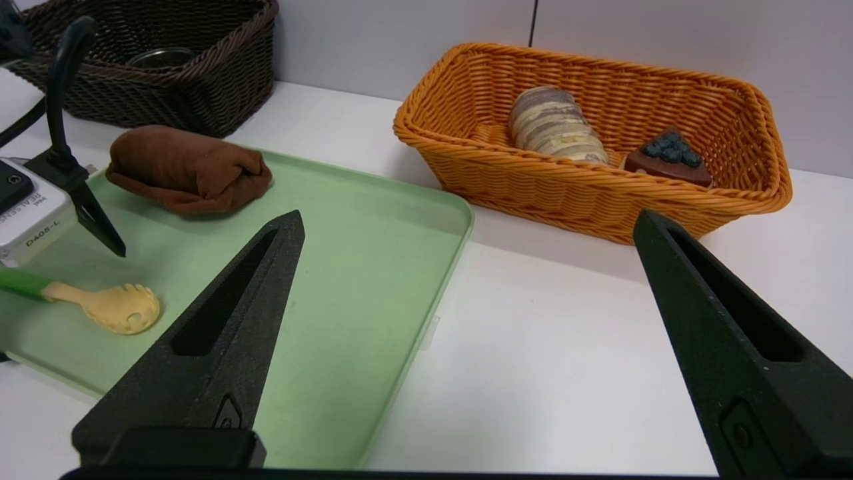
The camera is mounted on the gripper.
**Judging by the image, how wide do you think the brown cloth near x=202, y=175 is?
1: 0.145 m
2: 0.103 m
3: 0.074 m**
3

**The striped bread roll near x=552, y=131 — depth?
1: 3.260 m
2: 1.616 m
3: 0.801 m
4: 0.397 m**
4

**If you measured the orange basket near x=584, y=197 with a tape, what would you get along its longest side?
1: 0.150 m
2: 0.296 m
3: 0.076 m**
2

**distance from camera to the brown cloth near x=202, y=175?
1: 0.370 m
2: 0.543 m**
1

